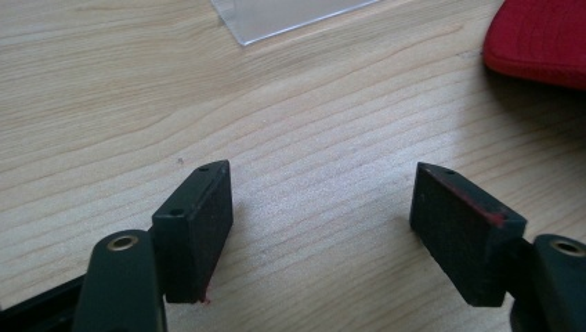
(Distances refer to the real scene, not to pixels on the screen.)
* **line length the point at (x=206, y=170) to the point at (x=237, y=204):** 0.046 meters
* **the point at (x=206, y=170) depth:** 0.091 meters
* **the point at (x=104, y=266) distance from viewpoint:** 0.059 meters
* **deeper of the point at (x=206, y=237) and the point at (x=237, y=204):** the point at (x=237, y=204)
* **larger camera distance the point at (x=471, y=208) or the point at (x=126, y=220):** the point at (x=126, y=220)
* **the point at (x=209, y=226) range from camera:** 0.080 meters
